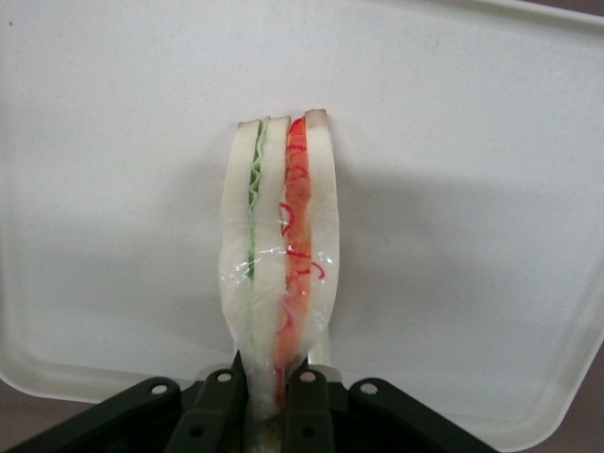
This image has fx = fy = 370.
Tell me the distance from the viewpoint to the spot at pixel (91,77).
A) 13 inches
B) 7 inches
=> B
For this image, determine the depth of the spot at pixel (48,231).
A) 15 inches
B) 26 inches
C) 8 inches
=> C
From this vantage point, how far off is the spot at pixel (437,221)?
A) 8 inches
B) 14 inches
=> A
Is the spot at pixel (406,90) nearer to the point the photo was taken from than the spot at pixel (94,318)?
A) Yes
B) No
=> A
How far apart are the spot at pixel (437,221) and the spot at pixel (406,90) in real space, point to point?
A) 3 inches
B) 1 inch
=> A
